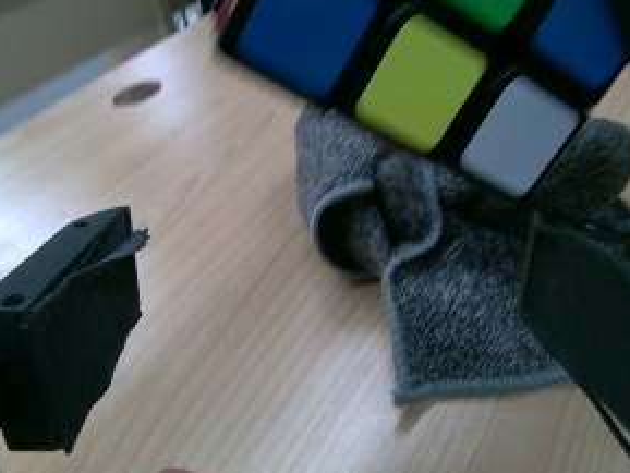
What depth would a depth sensor at the camera report for the crumpled grey cloth near 452,282?
Approx. 18.3 centimetres
which one is more distant the cube near 419,75 or the surface at 131,413
The surface at 131,413
Depth reading at the surface at 83,334?
Approx. 7.9 centimetres
How far does the surface at 208,92 lie from the point of view of this shot?
Approx. 40.7 centimetres
the surface at 208,177 vs the surface at 267,443, which is further away
The surface at 208,177
How far from the camera would you say the surface at 73,155 is?
Approx. 36.2 centimetres
How far into the scene is the surface at 219,461, counting from the camera?
Approx. 17.0 centimetres
